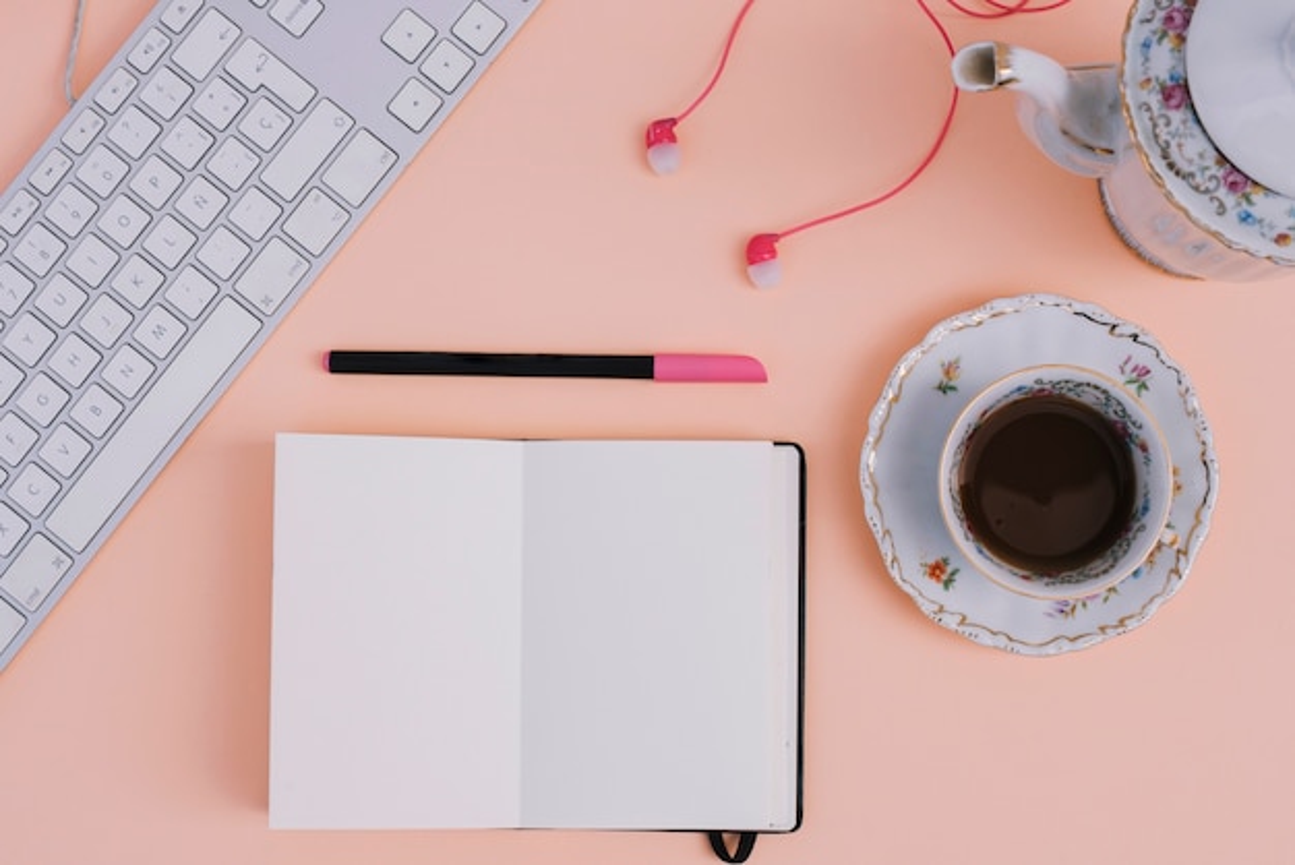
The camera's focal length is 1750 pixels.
The real width of the floral patterned plate located at (940, 406) is roughly 0.128 meters.
The span of the keyboard key located at (154, 425) along its longest direction is 0.107 meters.
The width across the open notebook located at (538, 634) works out to 0.190 meters.
Along its longest axis, the blank white page located at (396, 634) measures 0.139 meters.
The span of the pen located at (557, 363) along its longest direction is 0.161 meters.
A grasp on the white teacup located at (1056, 483) requires a jaw opening of about 0.083 meters.
